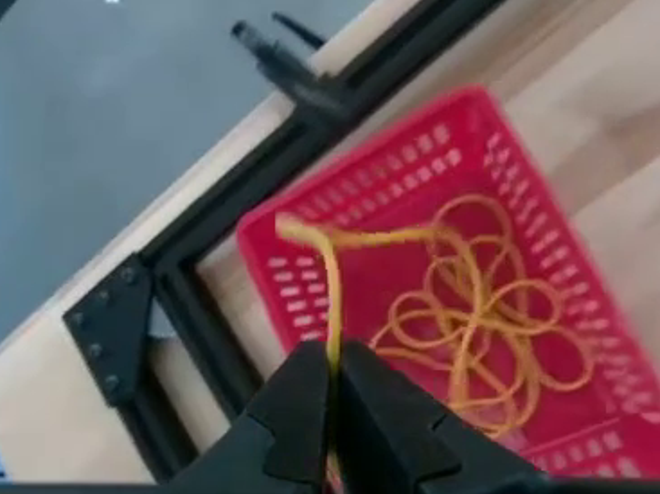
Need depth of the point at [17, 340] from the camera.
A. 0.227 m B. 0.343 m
B

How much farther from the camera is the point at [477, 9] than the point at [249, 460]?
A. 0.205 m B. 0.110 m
A

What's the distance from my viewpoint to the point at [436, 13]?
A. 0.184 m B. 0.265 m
B

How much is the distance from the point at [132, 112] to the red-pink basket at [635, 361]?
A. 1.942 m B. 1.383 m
B

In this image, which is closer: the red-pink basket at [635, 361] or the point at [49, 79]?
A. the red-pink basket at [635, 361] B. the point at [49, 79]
A

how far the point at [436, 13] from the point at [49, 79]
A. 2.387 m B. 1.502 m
B

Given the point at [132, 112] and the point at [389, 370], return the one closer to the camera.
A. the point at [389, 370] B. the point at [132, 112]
A

